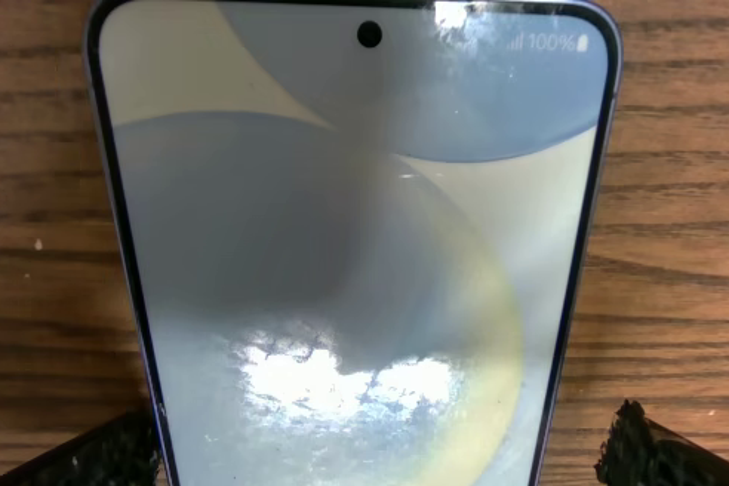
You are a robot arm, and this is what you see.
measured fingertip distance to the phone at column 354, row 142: 5.7 cm
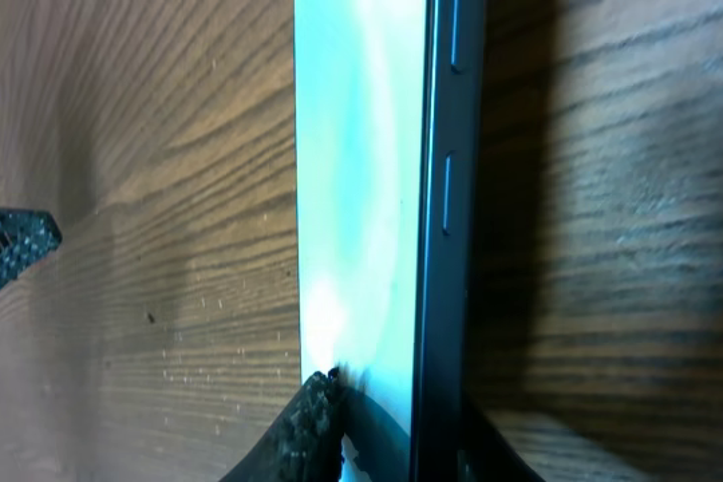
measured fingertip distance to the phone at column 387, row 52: 7.0 cm
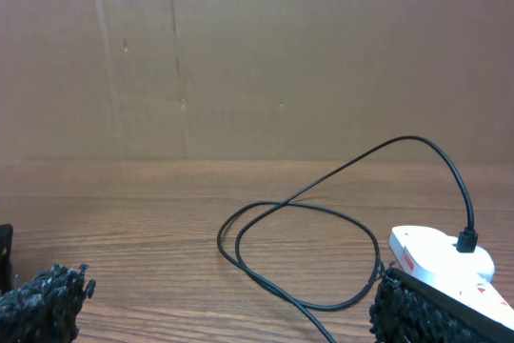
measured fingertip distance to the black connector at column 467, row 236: 31.0 cm
